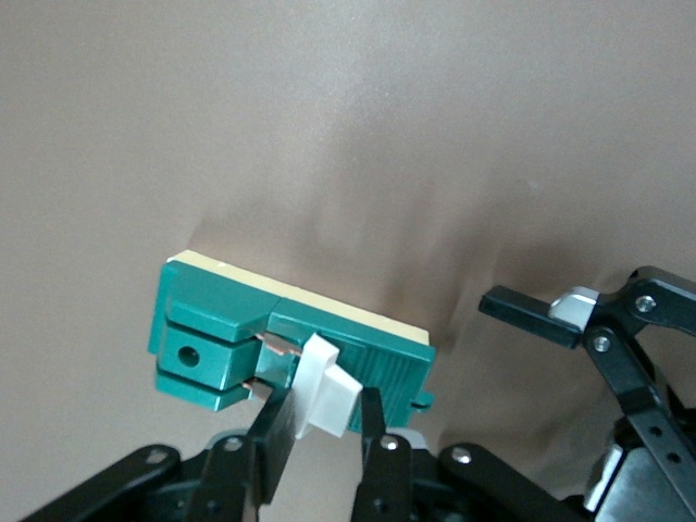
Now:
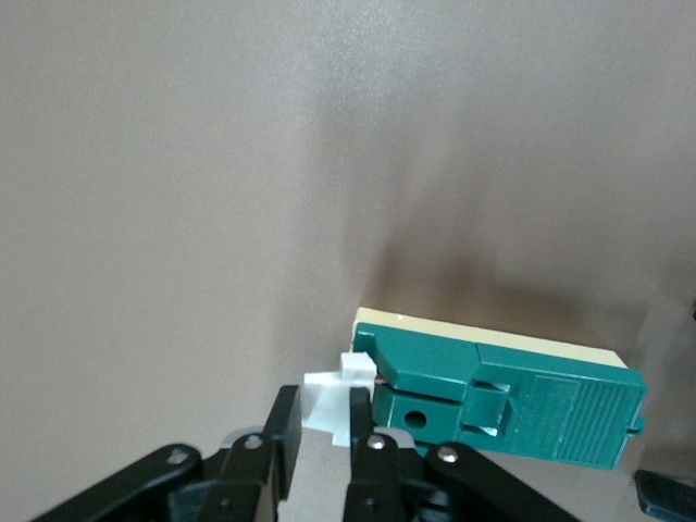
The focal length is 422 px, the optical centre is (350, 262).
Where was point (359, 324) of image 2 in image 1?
[172, 261]
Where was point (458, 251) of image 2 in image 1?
[284, 206]
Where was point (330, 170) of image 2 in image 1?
[168, 105]
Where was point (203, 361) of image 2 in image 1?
[37, 285]
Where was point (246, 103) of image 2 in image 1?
[92, 24]
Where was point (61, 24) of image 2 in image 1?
out of view
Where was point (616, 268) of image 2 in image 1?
[432, 245]
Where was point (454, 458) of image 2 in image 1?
on the gripper
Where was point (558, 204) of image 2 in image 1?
[380, 172]
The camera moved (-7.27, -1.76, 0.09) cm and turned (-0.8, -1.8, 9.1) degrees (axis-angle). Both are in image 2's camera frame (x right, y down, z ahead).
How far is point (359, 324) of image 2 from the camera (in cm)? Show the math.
Match in image 1: (172, 261)
Lens distortion: small
With the camera's turn undone = (172, 261) rotated by (0.8, 1.8, -9.1) degrees = (189, 282)
Shift in x = 189 - 359 = -170 px
Pixels from centre = 189 - 350 = -161 px
Depth = (focal length * move right - pixels from centre * move ahead) / shift = (422 * (-7.27) - (-161) * 0.09) / (-170) = (-3067.94 - (-14.49)) / (-170) = -3053.45 / (-170) = 18.0 cm
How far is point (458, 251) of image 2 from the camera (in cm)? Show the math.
Match in image 1: (284, 206)
Lens distortion: small
With the camera's turn undone = (284, 206) rotated by (0.8, 1.8, -9.1) degrees = (289, 210)
Shift in x = 289 - 458 = -169 px
Pixels from centre = 289 - 350 = -61 px
Depth = (focal length * move right - pixels from centre * move ahead) / shift = (422 * (-7.27) - (-61) * 0.09) / (-169) = (-3067.94 - (-5.49)) / (-169) = -3062.45 / (-169) = 18.1 cm
